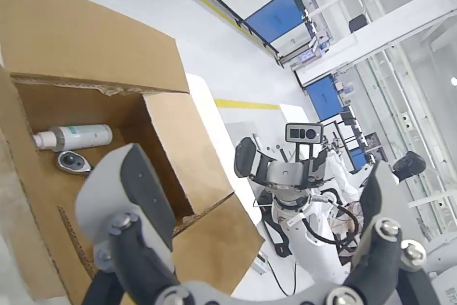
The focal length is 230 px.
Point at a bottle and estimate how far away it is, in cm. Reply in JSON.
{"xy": [74, 137], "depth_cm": 35.9}
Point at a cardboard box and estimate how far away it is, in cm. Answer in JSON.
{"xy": [90, 40], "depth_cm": 30.4}
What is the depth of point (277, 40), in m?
5.039
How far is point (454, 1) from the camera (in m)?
3.873
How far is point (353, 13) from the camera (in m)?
5.502
